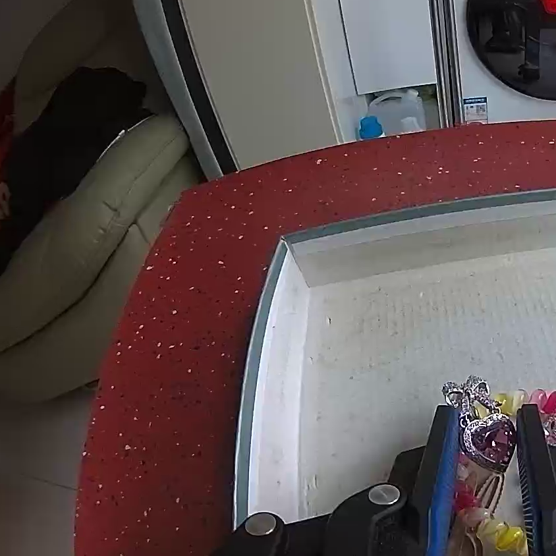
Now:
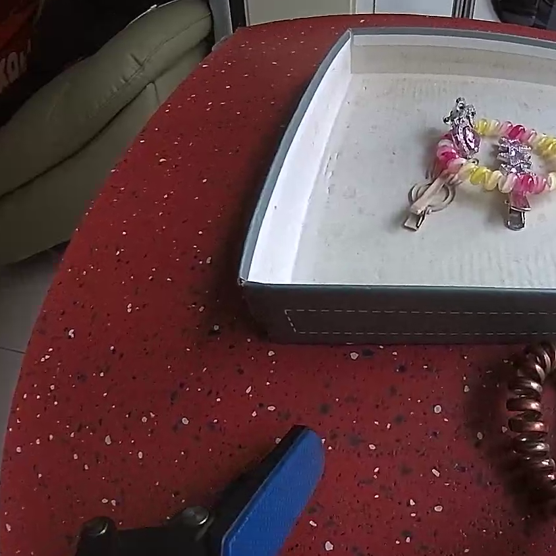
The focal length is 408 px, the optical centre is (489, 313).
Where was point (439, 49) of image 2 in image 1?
[414, 238]
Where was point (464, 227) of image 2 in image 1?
out of view
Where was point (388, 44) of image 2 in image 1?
[342, 246]
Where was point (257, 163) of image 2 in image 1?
[225, 482]
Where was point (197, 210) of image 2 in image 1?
[184, 551]
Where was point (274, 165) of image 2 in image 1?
out of view
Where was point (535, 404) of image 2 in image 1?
out of view
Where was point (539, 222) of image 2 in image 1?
out of view
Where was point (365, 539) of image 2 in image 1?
out of view
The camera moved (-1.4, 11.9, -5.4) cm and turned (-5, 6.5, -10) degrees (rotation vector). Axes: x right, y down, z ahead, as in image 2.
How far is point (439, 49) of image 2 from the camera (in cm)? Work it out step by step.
Same point in image 1: (414, 238)
Lens distortion: too large to triangulate
Depth ≈ 23.0 cm
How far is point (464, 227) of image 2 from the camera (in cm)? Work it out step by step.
Same point in image 1: out of view, so can't triangulate
Depth ≈ 17.0 cm
